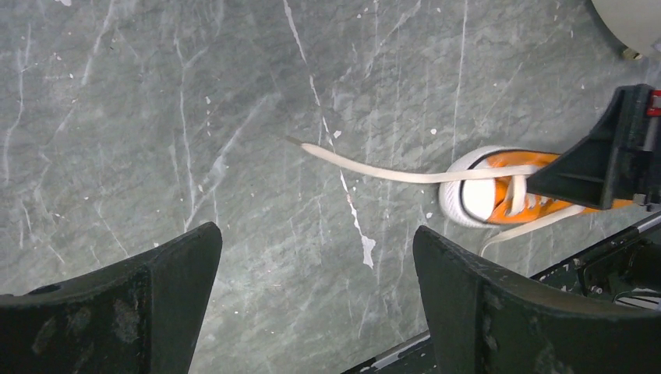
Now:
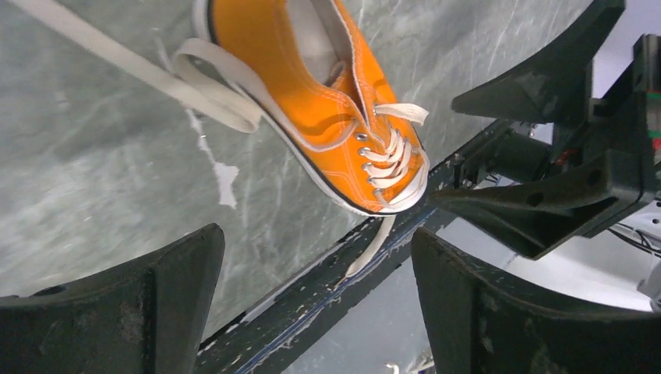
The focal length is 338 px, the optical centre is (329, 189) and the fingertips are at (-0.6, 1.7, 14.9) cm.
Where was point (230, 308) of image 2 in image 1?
[364, 349]
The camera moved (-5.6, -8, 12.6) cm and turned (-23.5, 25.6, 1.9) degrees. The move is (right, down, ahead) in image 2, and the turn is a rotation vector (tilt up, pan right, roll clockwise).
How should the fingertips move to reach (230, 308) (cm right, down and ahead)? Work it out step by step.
Match in image 1: (364, 349)
Lens distortion: small
Without the rotation = (364, 349) rotated by (23.5, -25.6, -1.9) degrees = (213, 203)
Parallax in y = 203 - 308 = -105 px
Pixels from centre = 203 - 189 = 14 px
Depth = (focal length * move down - pixels from centre * move ahead) / parallax = (338 * (-8) - 14 * 12.6) / (-105) = (-2704 - 176.4) / (-105) = -2880.4 / (-105) = 27.4 cm
Right of the camera ≈ -8.1 cm
Down from the camera ≈ 9.8 cm
Offset = (right, down, depth) - fingertips = (-8.1, 9.8, 27.4) - (-0.6, 1.7, 14.9) = (-7.5, 8.1, 12.5) cm
Would the fingertips close on that exact spot? no
